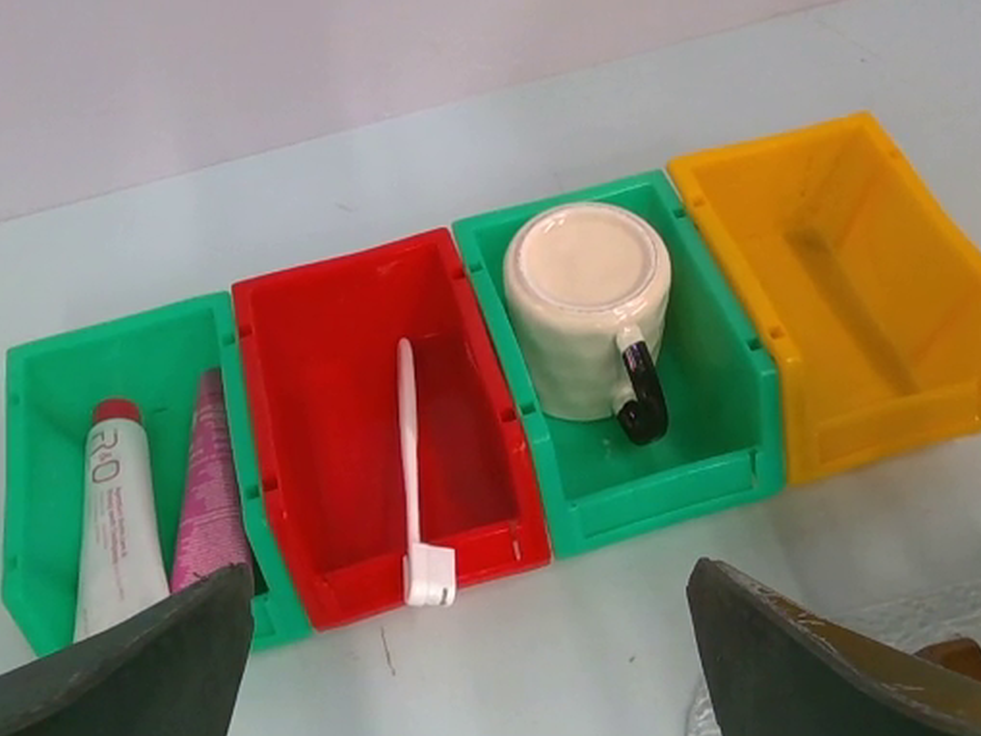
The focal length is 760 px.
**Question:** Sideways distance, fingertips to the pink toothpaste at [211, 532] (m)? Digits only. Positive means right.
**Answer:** -0.135

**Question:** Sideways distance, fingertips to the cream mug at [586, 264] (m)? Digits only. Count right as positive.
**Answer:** 0.054

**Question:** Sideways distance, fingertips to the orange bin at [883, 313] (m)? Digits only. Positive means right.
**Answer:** 0.236

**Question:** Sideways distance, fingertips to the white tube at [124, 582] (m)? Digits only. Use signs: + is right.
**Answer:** -0.174

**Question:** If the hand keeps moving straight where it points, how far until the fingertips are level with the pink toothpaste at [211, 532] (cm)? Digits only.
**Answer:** 13.2

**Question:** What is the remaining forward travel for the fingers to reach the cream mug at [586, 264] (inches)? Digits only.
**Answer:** 9.3

